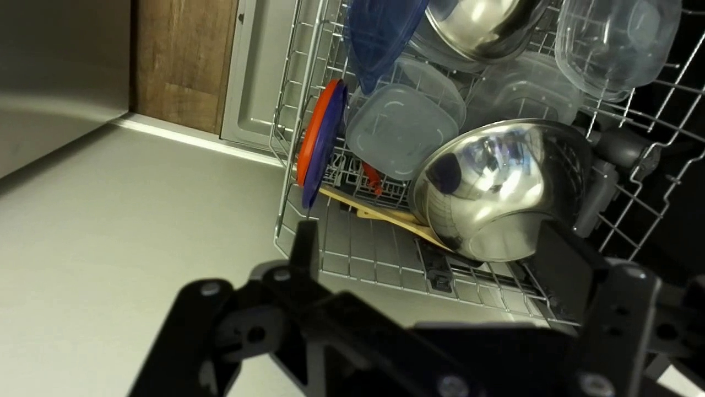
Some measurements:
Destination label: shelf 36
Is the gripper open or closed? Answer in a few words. It is open.
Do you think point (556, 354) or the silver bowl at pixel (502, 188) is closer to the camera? Point (556, 354)
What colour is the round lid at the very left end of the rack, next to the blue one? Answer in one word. Orange
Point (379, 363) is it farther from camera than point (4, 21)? No
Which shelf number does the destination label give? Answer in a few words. Shelf 36
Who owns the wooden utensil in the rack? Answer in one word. Unknown
